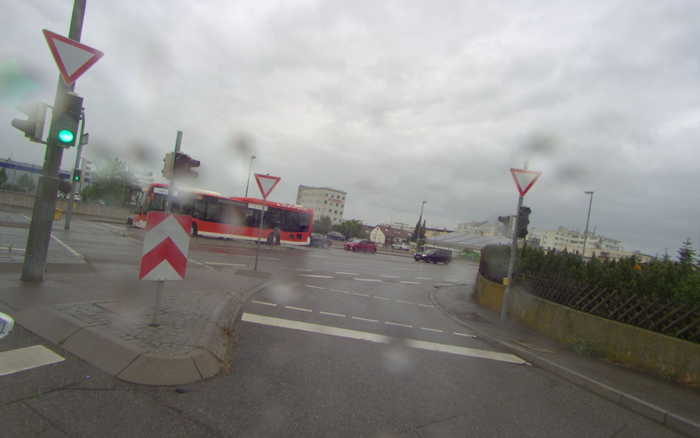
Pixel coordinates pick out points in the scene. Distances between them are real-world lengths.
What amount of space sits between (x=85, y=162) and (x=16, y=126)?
13.9m

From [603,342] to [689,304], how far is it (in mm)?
1506

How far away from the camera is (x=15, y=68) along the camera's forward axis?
18.4ft

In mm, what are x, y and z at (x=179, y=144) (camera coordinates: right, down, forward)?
(-3924, -1854, 8206)

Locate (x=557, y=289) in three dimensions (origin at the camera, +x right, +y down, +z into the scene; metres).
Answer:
(5.14, 1.45, 8.96)

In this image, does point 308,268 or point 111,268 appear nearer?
point 111,268

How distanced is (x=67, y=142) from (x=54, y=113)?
21.6 inches

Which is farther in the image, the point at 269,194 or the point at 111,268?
the point at 269,194

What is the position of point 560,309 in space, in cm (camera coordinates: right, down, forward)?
(472, 176, 815)

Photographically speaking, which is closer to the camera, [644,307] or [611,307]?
[644,307]

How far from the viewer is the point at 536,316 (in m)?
9.04

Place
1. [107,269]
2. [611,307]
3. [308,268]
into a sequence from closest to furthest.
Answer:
[611,307] → [107,269] → [308,268]

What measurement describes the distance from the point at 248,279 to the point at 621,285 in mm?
8904

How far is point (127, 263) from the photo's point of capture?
957 cm

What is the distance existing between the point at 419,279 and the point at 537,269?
35.1 ft

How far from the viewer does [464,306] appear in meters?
12.0

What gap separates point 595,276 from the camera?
7563mm

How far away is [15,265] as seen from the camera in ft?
21.8

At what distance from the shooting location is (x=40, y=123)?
5.77 meters

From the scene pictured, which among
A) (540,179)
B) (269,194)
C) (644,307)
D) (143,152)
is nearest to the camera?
(143,152)

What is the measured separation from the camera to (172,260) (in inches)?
163

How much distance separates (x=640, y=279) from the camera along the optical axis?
683cm

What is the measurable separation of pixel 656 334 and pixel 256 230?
22.8m
